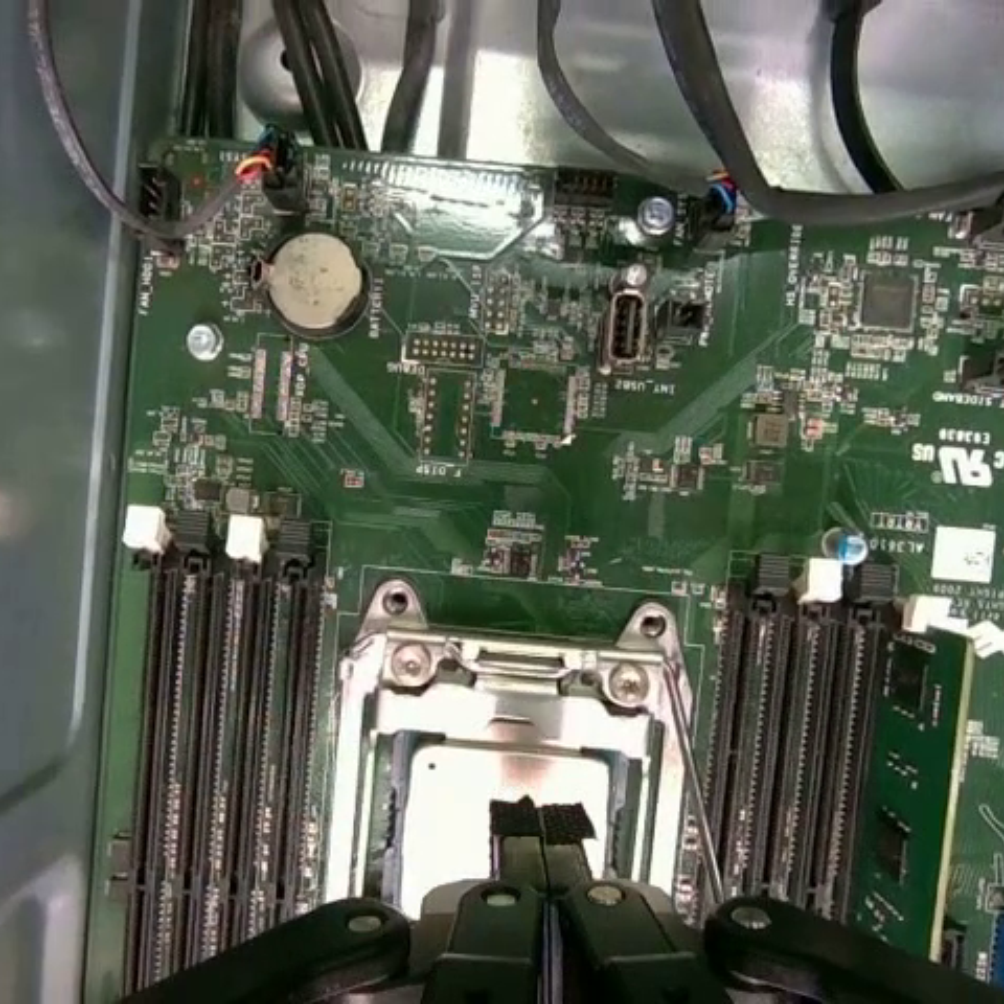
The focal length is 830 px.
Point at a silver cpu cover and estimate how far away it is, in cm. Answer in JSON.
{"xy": [461, 722], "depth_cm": 17.3}
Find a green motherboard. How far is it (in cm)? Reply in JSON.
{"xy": [578, 408], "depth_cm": 17.9}
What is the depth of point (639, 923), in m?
0.103
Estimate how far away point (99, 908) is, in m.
0.182
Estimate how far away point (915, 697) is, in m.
0.160
